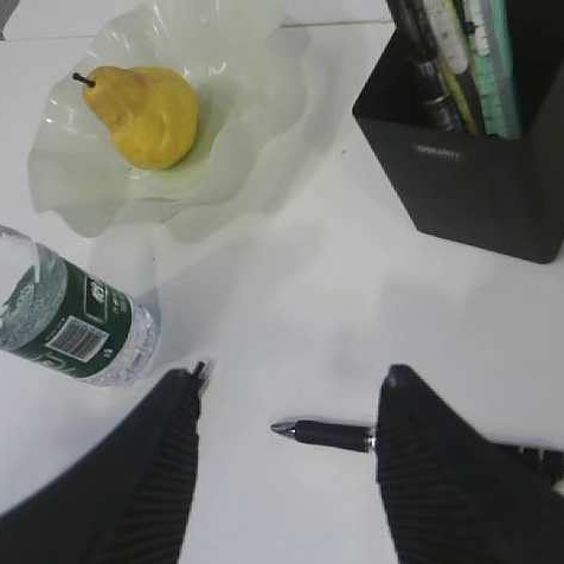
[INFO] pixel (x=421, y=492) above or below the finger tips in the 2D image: below
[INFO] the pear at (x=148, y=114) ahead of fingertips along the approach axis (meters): 0.314
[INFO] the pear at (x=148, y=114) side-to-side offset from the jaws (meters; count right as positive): -0.087
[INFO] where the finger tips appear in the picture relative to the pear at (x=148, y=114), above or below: below
